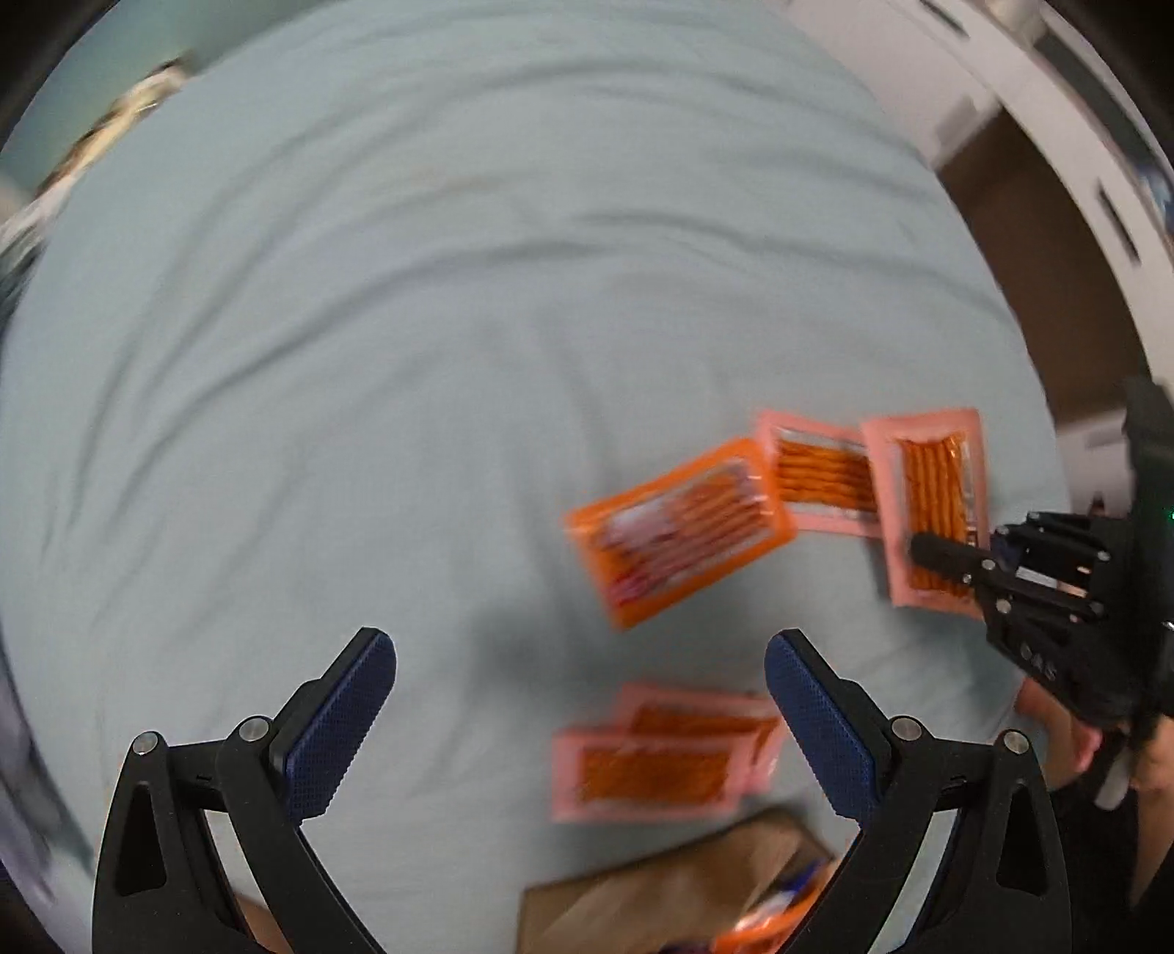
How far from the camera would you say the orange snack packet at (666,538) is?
about 213 millimetres
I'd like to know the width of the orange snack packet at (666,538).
about 57 millimetres
